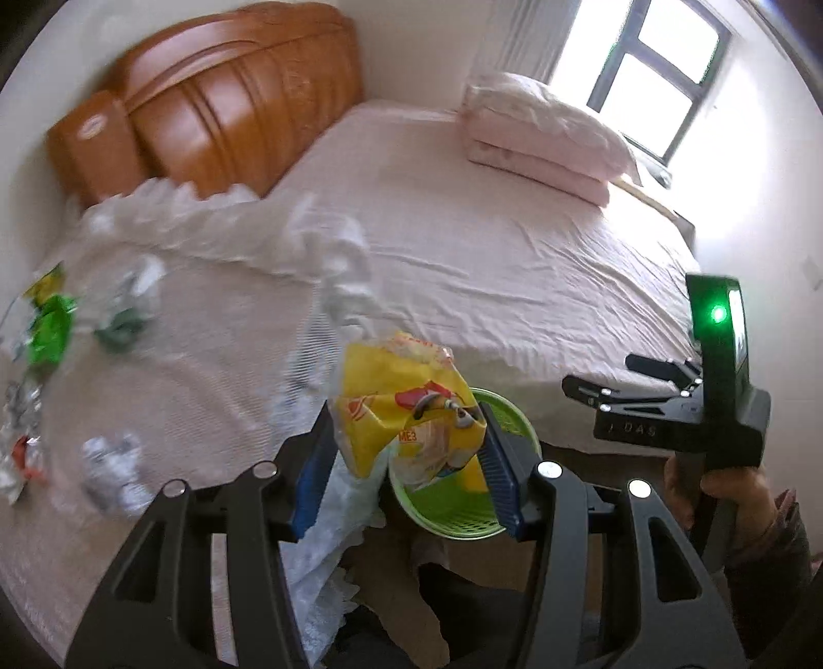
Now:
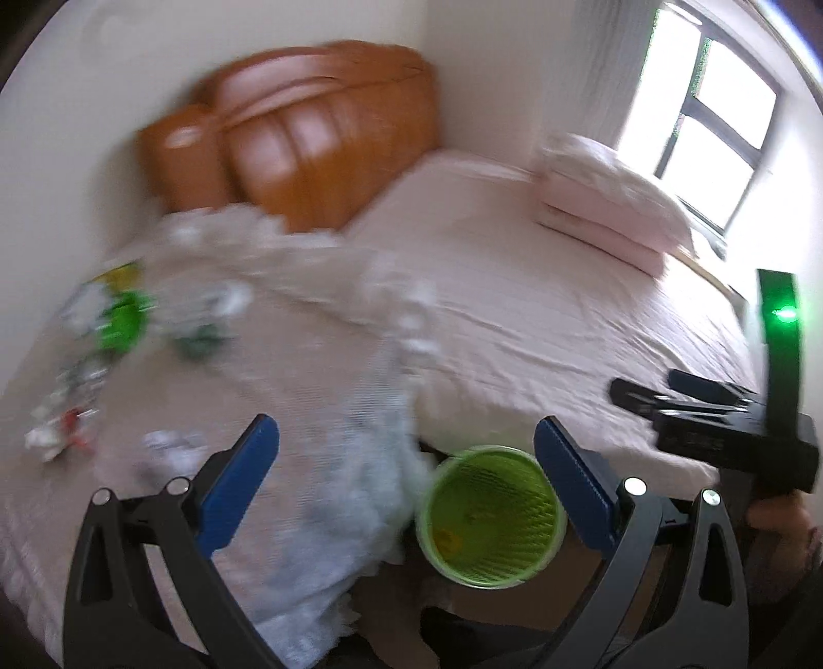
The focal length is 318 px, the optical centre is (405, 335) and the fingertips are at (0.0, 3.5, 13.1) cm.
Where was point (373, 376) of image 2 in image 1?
[309, 331]
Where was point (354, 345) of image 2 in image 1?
[283, 299]
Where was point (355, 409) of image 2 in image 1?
[293, 369]
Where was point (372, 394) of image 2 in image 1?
[309, 350]
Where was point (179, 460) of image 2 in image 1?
[119, 466]
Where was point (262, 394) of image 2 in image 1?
[190, 373]
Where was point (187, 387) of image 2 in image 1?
[117, 383]
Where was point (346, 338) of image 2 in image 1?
[273, 292]
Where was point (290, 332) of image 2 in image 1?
[214, 298]
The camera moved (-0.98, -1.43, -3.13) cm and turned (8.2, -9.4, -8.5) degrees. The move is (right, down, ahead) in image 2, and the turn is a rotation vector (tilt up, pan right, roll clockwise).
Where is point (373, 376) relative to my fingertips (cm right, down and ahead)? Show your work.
In image 1: (309, 331)
Lens distortion: too large to triangulate
Depth by eye ~ 28.4 cm
Right of the camera = (x - centre x) * depth / focal length = (373 - 405) * 28.4 / 318 = -2.9 cm
Down from the camera = (y - centre y) * depth / focal length = (376 - 335) * 28.4 / 318 = 3.7 cm
From the fingertips = (right, down, depth) - fingertips = (-2.9, 3.7, 28.4) - (0.0, 3.5, 13.1) = (-2.9, 0.2, 15.3) cm
Between the fingers? no
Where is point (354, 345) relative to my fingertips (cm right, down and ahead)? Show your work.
In image 1: (283, 299)
Lens distortion: too large to triangulate
Depth by eye ~ 29.5 cm
Right of the camera = (x - centre x) * depth / focal length = (354 - 405) * 29.5 / 318 = -4.7 cm
Down from the camera = (y - centre y) * depth / focal length = (345 - 335) * 29.5 / 318 = 0.9 cm
From the fingertips = (right, down, depth) - fingertips = (-4.7, 0.9, 29.5) - (0.0, 3.5, 13.1) = (-4.7, -2.6, 16.4) cm
Between the fingers? no
